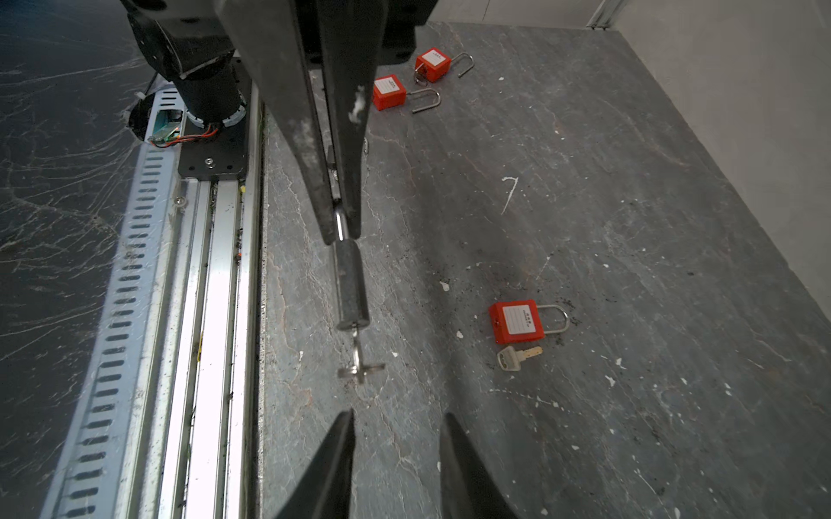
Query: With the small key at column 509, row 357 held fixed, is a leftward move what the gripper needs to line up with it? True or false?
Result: false
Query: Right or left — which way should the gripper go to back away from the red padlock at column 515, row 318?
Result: left
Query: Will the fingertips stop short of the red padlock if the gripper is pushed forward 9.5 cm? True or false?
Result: true
